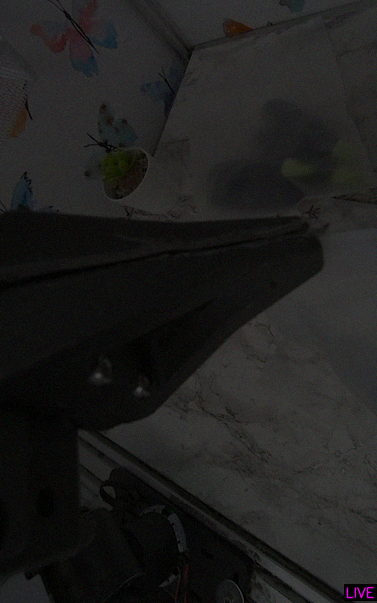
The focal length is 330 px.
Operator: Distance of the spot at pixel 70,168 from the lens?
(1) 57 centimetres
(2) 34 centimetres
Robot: (1) 57 centimetres
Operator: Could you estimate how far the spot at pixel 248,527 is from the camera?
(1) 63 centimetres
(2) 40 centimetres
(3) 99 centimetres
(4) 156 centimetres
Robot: (2) 40 centimetres
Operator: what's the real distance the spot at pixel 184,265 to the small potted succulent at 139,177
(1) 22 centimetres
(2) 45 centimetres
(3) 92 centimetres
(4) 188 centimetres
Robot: (2) 45 centimetres
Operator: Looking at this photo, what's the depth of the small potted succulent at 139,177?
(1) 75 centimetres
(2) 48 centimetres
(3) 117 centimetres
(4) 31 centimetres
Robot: (2) 48 centimetres
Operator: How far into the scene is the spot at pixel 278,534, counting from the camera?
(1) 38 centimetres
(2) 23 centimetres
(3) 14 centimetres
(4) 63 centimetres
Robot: (1) 38 centimetres
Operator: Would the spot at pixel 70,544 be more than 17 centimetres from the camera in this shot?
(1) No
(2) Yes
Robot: (1) No
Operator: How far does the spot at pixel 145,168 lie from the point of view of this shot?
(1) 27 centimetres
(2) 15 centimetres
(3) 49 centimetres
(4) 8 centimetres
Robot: (3) 49 centimetres
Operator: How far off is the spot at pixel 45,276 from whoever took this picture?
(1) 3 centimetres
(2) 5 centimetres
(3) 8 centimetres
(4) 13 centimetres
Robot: (3) 8 centimetres
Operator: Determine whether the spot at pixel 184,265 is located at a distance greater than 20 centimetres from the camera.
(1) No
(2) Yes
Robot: (1) No
